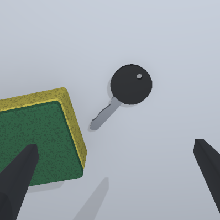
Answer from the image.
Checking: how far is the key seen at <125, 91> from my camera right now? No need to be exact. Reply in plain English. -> Estimated at 16 cm.
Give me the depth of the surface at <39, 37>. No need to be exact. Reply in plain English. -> 15 cm.
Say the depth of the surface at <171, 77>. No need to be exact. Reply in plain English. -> About 16 cm.
